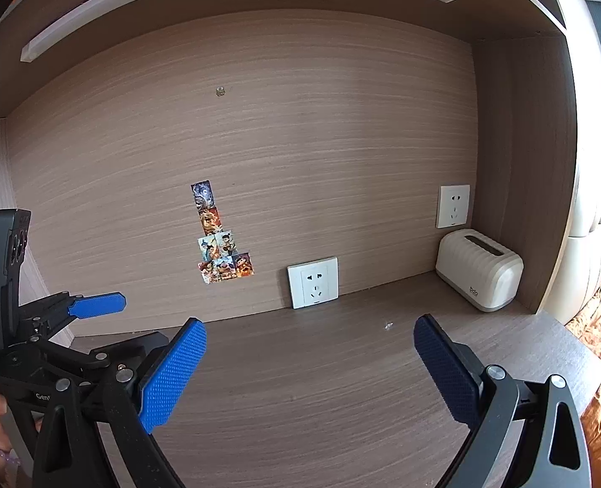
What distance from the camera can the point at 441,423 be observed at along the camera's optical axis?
212mm

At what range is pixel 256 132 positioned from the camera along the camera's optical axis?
332 mm

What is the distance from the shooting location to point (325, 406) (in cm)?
26.8

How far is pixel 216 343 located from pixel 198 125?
0.336 metres

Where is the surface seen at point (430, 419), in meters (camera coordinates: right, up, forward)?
(0.151, -0.206, 0.222)

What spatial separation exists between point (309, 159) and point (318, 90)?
0.344ft

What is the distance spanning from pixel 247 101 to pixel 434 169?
13.21 inches

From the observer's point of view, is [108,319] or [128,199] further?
[108,319]

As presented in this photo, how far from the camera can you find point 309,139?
35.1cm

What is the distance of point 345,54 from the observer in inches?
11.94

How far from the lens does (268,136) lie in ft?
1.106

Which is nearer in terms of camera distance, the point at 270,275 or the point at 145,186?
the point at 145,186

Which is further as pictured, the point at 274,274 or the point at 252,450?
the point at 274,274

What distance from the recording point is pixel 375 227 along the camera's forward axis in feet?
1.412

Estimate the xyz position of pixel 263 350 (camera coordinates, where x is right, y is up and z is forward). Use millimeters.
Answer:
(-57, -163, 367)

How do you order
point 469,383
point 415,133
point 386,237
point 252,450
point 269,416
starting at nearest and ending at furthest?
point 469,383
point 252,450
point 269,416
point 415,133
point 386,237

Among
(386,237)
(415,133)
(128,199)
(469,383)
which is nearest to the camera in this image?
(469,383)

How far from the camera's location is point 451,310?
38.8cm

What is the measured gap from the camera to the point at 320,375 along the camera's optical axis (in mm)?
316

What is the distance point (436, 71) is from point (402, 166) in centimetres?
20.0

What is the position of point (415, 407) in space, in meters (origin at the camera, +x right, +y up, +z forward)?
(0.139, -0.198, 0.243)

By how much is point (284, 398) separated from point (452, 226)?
44.5 cm

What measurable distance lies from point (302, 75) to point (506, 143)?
0.380 meters
